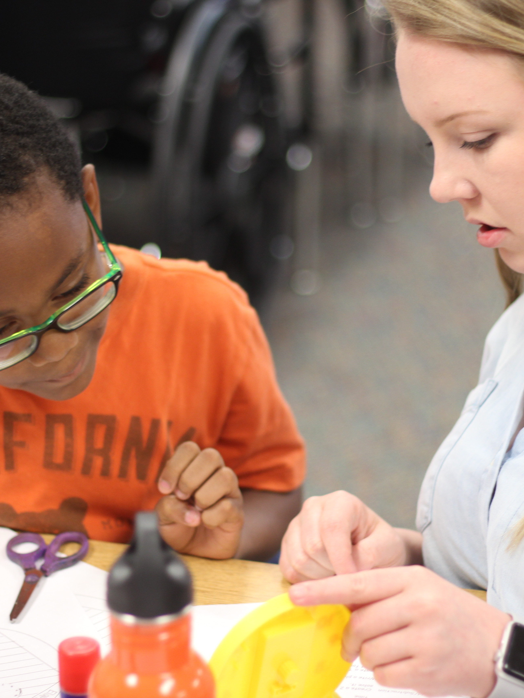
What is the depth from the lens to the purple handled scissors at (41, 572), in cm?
92.2
